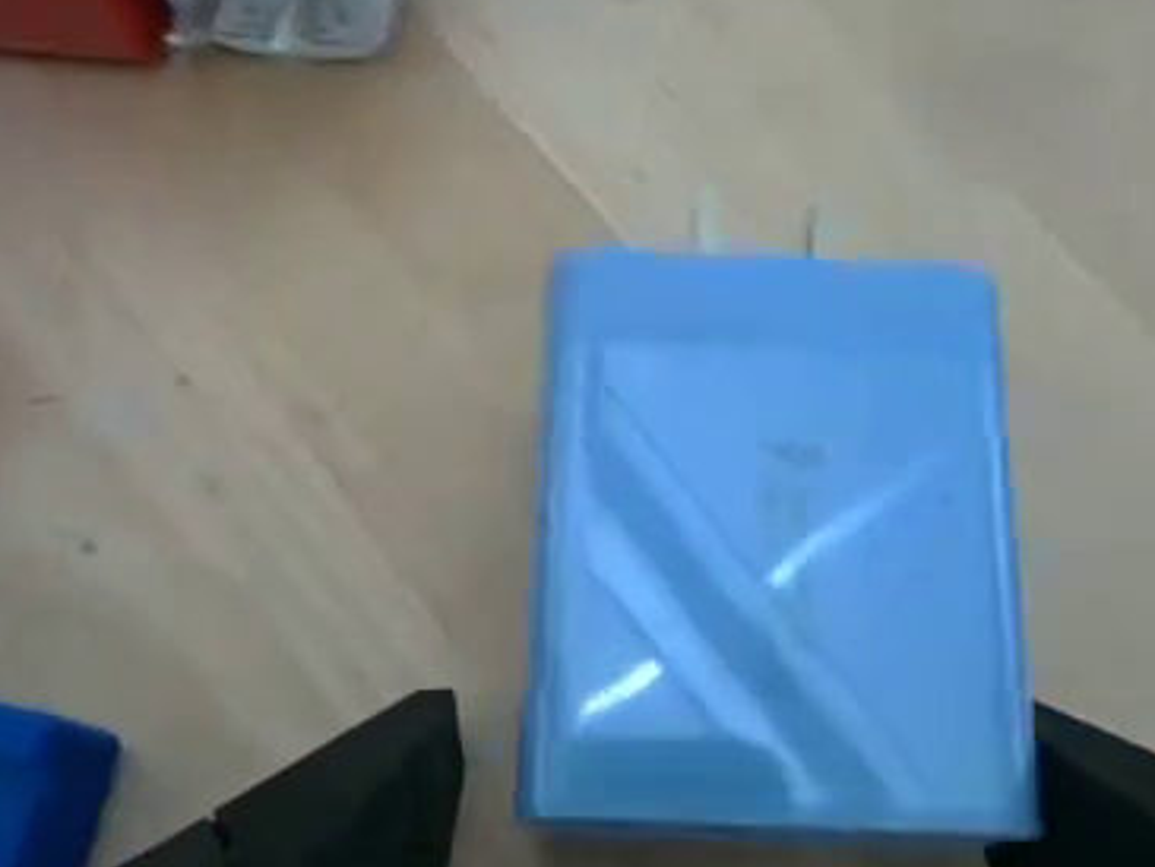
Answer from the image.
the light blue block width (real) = 41 mm
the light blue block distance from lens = 86 mm
